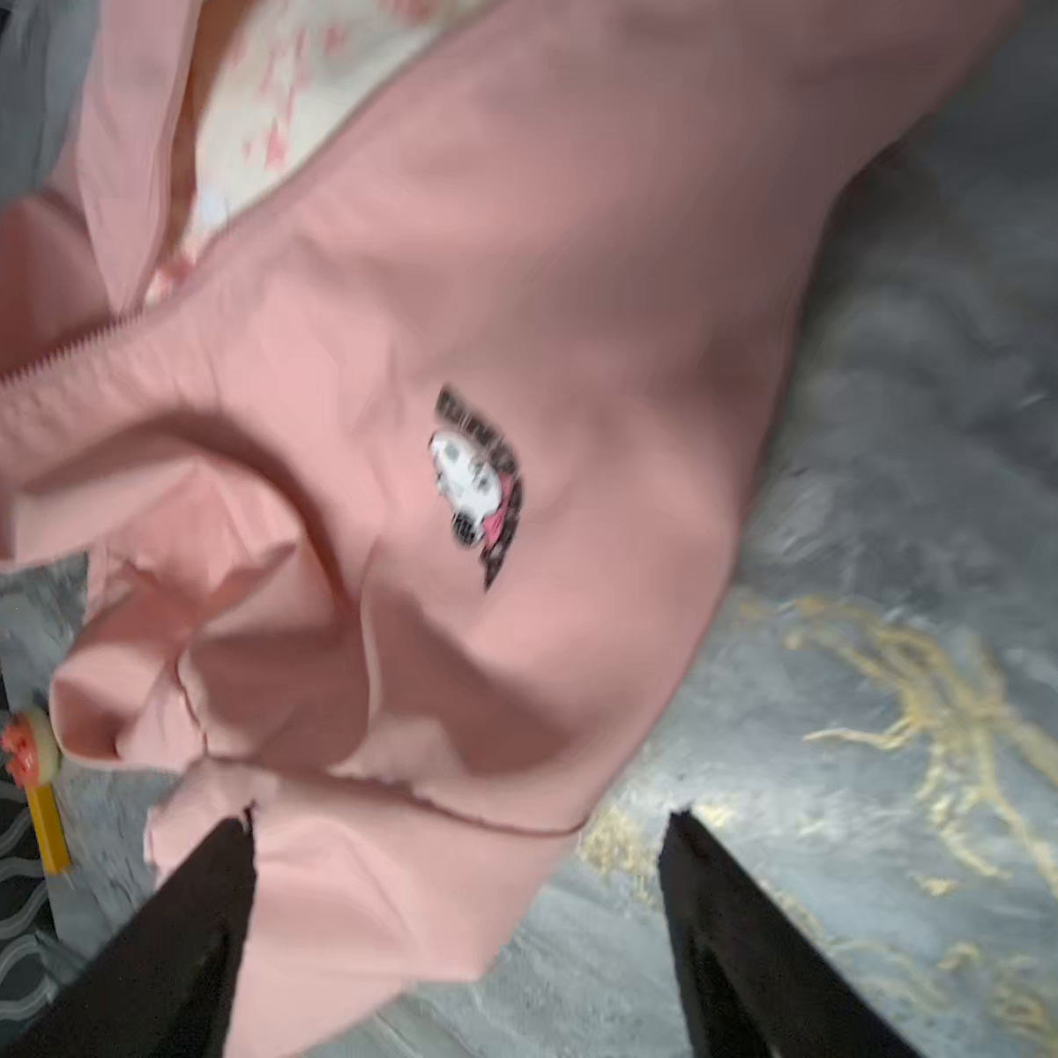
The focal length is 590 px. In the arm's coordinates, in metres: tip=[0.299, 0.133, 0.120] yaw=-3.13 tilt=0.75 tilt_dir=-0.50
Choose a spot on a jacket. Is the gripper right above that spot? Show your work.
Jacket: at (554, 275)
Where the gripper would land: (678, 654)
Offset right in the picture ≈ -0.023 m
Offset up in the picture ≈ 0.099 m
Picture right, in the arm's axes = (cos(yaw), sin(yaw)) = (cos(-3.13), sin(-3.13)) = (-1.000, -0.012)
Picture up, in the arm's axes = (-sin(yaw), cos(yaw)) = (0.012, -1.000)
Move = offset right × picture right + offset up × picture up = -0.023 × (-1.000, -0.012) + 0.099 × (0.012, -1.000) = (0.024, -0.099) m
Target = tip + move = (0.299, 0.133) + (0.024, -0.099) = (0.323, 0.034) m
Distance to move = √(0.024² + (-0.099)²) = 0.102 m
Lined up (within 0.02 m)? 0.102 ≥ 0.02, so no
